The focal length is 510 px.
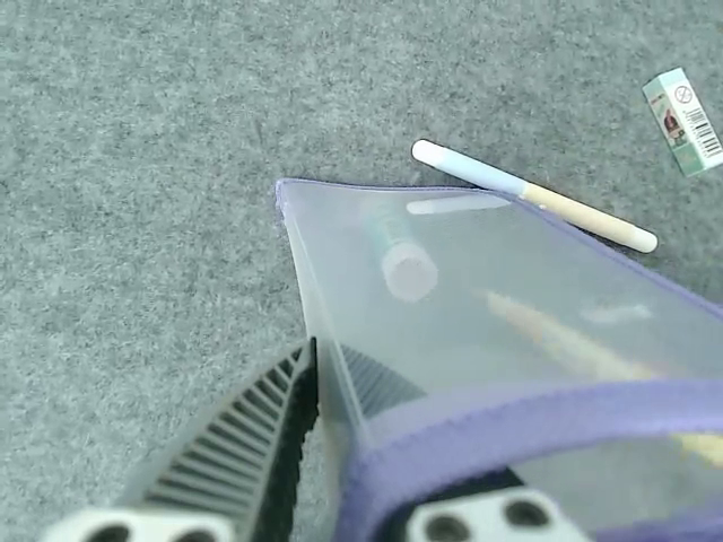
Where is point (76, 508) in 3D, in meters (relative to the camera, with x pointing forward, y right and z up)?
(0.242, -0.135, -0.113)

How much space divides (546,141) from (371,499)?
25.6 cm

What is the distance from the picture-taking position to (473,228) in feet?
0.813

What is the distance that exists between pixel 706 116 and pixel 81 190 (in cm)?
34.9

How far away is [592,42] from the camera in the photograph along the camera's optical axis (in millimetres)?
300

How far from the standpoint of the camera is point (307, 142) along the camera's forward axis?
277mm

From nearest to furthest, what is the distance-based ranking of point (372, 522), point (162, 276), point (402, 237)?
point (372, 522)
point (402, 237)
point (162, 276)

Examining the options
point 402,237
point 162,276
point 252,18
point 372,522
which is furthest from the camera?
point 252,18

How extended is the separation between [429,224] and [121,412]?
176 millimetres

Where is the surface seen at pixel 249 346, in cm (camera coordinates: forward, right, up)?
(26.0, -5.7, -3.8)

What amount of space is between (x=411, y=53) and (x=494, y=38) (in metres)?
0.050

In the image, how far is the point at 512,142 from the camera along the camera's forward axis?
0.287m

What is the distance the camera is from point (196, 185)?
26.8cm

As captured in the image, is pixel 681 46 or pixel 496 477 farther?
pixel 681 46

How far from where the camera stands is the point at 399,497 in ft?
0.267

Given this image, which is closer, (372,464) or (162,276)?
(372,464)

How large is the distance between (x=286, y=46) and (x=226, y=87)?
0.133 ft

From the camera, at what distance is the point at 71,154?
10.43 inches

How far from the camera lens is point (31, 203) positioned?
26.0 cm

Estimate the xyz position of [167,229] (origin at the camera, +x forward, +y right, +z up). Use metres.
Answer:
(0.264, -0.099, 0.021)

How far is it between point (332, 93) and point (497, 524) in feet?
0.826

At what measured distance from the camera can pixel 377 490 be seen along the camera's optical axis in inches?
3.28

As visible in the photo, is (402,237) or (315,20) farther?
(315,20)
